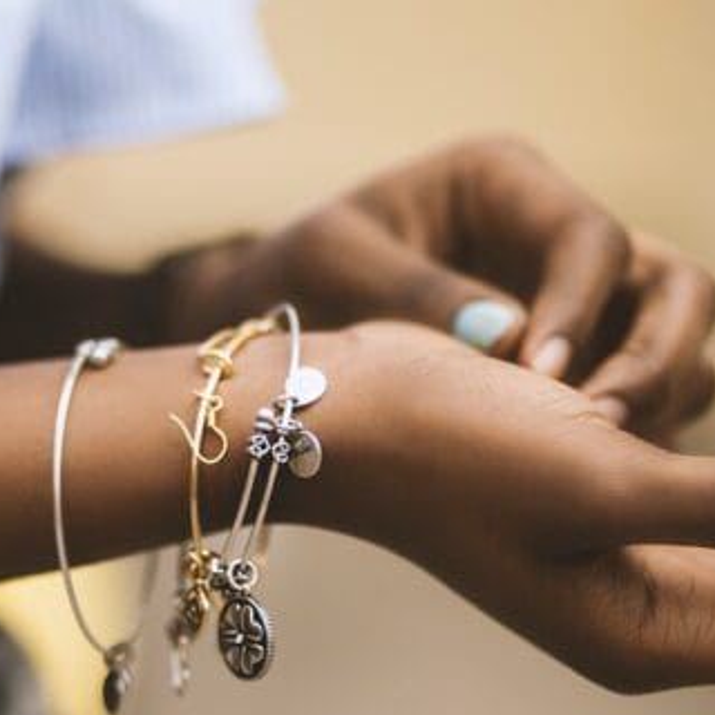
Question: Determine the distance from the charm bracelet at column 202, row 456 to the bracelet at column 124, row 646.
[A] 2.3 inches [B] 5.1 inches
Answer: A

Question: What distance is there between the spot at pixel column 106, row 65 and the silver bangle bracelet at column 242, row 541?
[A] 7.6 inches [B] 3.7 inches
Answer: A

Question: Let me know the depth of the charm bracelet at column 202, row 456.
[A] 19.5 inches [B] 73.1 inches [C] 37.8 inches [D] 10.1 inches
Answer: A

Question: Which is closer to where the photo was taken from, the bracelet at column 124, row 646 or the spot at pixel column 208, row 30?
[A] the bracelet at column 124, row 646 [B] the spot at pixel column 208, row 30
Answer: A

